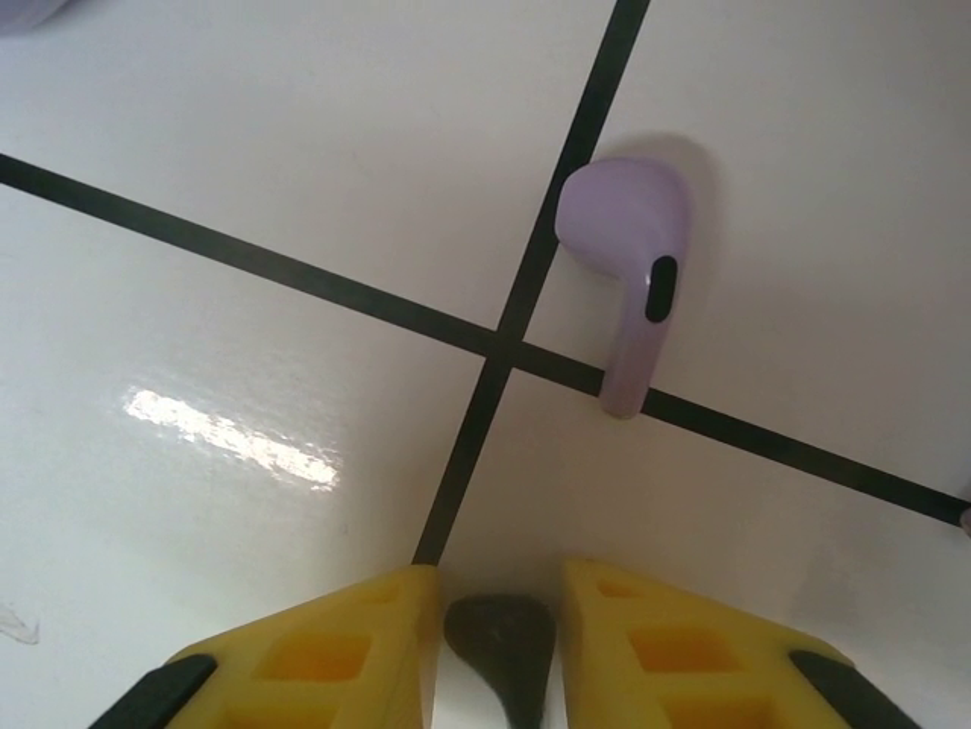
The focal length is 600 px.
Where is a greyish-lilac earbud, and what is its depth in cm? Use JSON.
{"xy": [625, 208], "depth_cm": 6.9}
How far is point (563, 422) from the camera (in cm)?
8.6
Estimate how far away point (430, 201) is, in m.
0.08
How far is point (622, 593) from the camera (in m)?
0.08
